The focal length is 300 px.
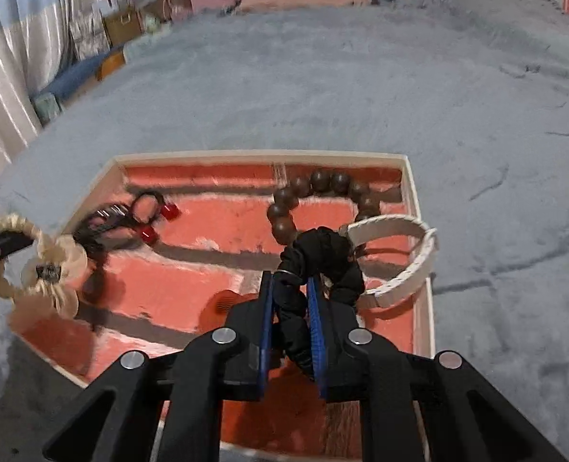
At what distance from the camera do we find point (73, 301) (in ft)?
0.55

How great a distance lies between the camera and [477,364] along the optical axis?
0.15 m

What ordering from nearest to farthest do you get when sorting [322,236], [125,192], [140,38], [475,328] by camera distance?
1. [322,236]
2. [475,328]
3. [125,192]
4. [140,38]

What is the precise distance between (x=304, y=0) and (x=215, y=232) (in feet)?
4.58

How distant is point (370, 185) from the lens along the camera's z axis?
0.27 m

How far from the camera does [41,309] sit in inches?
5.67

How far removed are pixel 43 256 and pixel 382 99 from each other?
17.30 inches

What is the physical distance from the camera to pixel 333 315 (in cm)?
8.5

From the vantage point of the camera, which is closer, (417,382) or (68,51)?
(417,382)

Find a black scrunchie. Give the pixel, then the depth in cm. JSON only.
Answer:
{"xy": [326, 257], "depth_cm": 10.7}

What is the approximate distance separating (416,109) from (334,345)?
386mm

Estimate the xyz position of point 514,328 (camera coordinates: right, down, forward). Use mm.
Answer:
(165, 75, 158)

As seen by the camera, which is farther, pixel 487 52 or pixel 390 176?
pixel 487 52

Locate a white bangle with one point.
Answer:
(402,257)

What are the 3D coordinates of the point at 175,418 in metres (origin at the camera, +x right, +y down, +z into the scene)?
(-0.022, 0.039, 0.049)

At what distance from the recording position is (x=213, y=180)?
0.31 metres

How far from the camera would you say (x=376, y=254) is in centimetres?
22.2

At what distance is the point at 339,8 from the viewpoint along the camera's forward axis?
946mm

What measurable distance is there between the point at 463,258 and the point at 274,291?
17.8 centimetres
